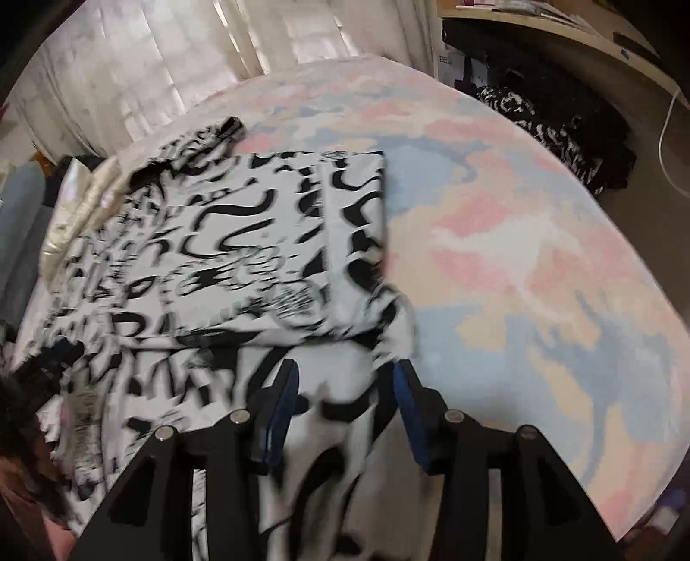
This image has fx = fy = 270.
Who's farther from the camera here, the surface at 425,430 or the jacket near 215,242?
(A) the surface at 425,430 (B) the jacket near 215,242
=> (B)
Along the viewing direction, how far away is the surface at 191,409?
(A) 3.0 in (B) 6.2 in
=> (B)
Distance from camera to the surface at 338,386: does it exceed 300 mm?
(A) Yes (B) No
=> (B)
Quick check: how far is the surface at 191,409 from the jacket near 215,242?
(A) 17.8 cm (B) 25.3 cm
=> (A)
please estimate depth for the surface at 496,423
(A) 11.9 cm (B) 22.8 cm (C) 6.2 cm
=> (A)
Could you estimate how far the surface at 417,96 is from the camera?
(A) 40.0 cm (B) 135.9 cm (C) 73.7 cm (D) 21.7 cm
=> (A)
